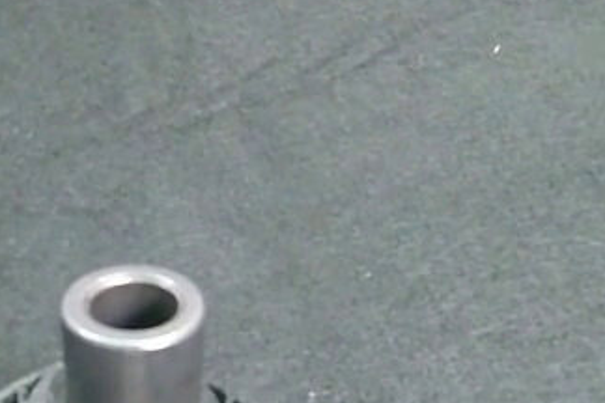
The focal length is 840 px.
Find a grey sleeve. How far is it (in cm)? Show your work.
Position in the image: (131, 396)
Edge pixels: (68, 402), (200, 402)
Apparent size = 200 − 68 = 132 px
True size ≈ 1.9 cm
Depth = focal length × true size ÷ apparent size = 840 × 1.9 ÷ 132 = 12.1 cm
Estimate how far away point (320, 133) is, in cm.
20.5
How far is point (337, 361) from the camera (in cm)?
18.1
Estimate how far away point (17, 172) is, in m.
0.198
